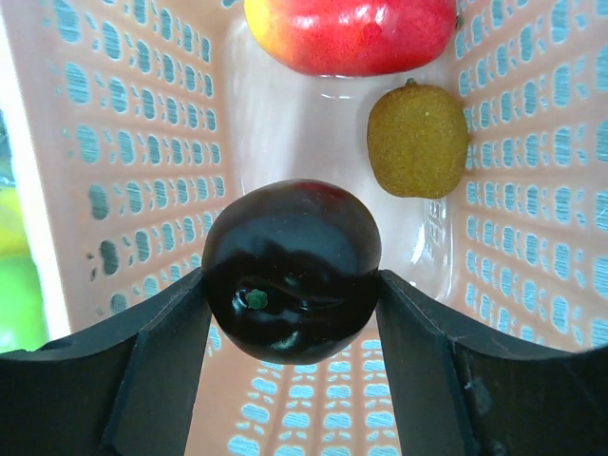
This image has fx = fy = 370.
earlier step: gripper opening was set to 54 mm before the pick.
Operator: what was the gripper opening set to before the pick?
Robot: it was set to 54 mm.
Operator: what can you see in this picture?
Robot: basket, gripper fingers, a few fruit-like items
Operator: From where the camera sits, does the point at (228,85) lie nearer than the brown fuzzy fruit @ (418,138)? Answer yes or no.
Robot: No.
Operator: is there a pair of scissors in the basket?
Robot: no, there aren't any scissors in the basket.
Operator: Taking depth into account, what's the distance between the brown fuzzy fruit @ (418,138) and the dark fruit @ (284,247)? Use a full sentence.
Robot: The distance of the brown fuzzy fruit @ (418,138) from the dark fruit @ (284,247) is about 13.2 centimeters.
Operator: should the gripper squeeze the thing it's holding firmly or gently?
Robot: gently
Operator: Tell me whether the point at (509,135) is closer to the camera than the point at (249,256). Answer yes or no.
Robot: No.
Operator: What depth would a depth sensor at the camera report for the pink basket @ (115,142)? Use a full sentence.
Robot: The picture puts the pink basket @ (115,142) at a depth of 15.5 centimeters.
